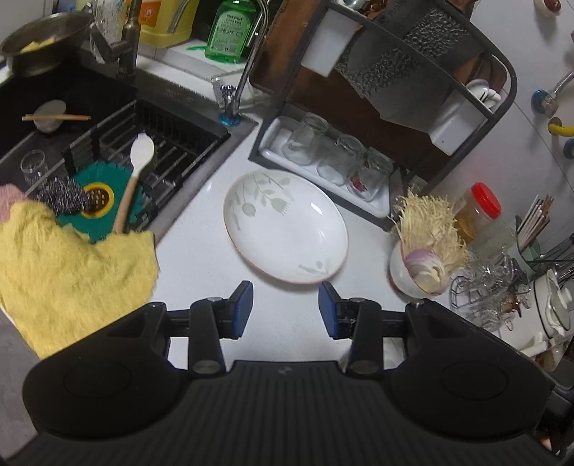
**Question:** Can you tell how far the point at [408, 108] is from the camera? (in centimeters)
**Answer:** 33.8

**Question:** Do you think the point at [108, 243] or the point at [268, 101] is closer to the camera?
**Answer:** point at [108, 243]

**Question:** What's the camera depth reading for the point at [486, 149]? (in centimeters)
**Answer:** 44.6

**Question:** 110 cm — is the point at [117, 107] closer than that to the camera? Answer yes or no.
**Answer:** yes

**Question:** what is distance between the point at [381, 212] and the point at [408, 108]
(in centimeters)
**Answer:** 20.7

